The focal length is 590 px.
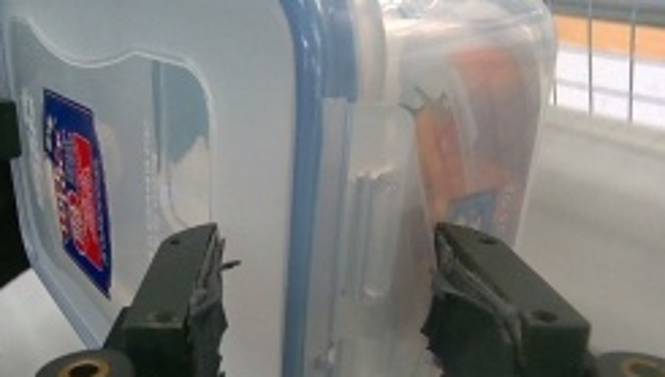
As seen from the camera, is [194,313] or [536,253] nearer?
[194,313]

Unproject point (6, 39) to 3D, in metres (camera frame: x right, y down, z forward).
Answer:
(-0.131, -0.060, 0.231)

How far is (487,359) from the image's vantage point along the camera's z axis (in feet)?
0.266

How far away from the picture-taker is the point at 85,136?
0.194m

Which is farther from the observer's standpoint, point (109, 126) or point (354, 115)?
point (109, 126)

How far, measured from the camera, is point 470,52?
110mm

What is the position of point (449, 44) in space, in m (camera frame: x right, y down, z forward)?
(0.019, -0.024, 0.104)

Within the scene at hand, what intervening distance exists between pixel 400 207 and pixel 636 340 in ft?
0.758

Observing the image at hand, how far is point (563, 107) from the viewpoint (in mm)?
420

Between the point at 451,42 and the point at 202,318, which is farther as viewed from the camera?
the point at 451,42

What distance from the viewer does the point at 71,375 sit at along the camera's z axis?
65 mm

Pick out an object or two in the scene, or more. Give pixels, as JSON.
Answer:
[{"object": "container", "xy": [245, 117]}]

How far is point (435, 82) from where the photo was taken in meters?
0.101

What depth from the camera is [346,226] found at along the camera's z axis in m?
0.092

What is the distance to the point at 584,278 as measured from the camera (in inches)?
12.29

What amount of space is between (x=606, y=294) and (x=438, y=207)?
0.743 feet

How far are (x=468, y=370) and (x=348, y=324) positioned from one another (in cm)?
2.2
